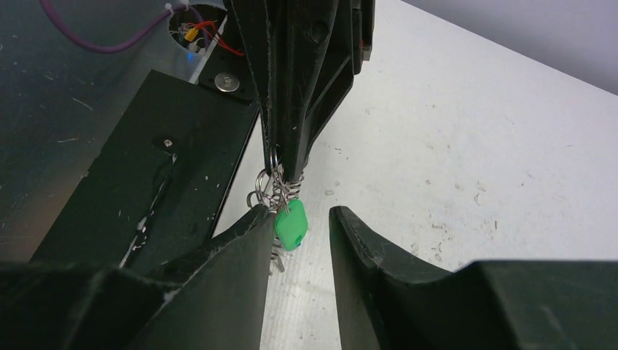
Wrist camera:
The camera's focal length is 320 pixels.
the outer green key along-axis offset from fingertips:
0.013 meters
